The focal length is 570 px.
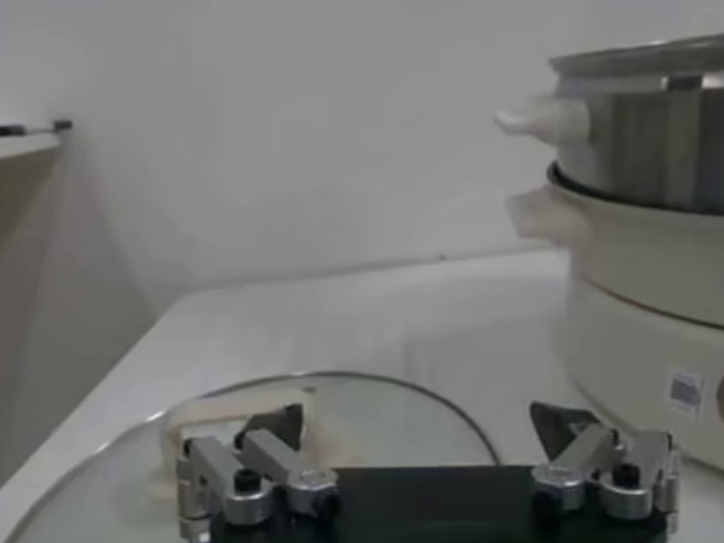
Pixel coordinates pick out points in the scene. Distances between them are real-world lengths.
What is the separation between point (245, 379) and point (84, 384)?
0.405 metres

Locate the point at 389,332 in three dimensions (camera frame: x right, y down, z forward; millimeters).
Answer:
(26, 56, 525)

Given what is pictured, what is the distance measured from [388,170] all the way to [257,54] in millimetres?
189

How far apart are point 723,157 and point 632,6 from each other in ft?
1.420

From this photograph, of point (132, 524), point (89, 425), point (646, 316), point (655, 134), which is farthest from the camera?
point (89, 425)

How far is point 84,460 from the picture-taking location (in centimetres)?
39.5

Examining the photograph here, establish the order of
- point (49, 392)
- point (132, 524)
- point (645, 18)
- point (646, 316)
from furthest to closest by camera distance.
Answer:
point (49, 392) > point (645, 18) > point (132, 524) > point (646, 316)

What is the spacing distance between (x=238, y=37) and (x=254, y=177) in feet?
0.497

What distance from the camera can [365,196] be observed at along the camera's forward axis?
2.199 feet

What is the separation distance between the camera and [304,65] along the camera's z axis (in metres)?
0.626

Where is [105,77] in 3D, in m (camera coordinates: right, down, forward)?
(-0.283, -0.214, 0.644)

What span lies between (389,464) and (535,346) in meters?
0.179

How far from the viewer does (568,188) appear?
0.328 metres

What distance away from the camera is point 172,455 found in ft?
1.017

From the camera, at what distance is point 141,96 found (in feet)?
2.124

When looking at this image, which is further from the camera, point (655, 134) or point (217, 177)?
point (217, 177)

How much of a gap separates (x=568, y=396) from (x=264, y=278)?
423mm

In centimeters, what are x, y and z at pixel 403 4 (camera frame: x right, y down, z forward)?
(4.4, -28.0, 59.9)

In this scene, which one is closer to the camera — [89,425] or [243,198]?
[89,425]

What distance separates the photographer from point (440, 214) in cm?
67.1

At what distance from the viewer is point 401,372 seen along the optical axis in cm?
45.3

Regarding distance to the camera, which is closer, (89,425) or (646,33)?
(89,425)

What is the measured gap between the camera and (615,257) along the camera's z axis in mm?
305
